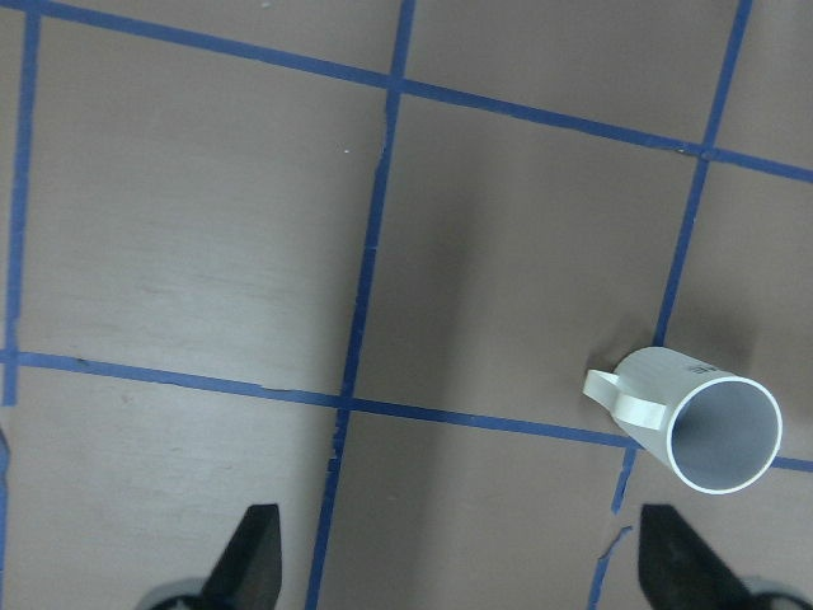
**How far is the cup beyond where the jaws currently end, along the gripper axis?
A) 292 millimetres
B) 636 millimetres**
A) 292 millimetres

**Is the cup left or right of the robot hand?
A) left
B) right**
B) right

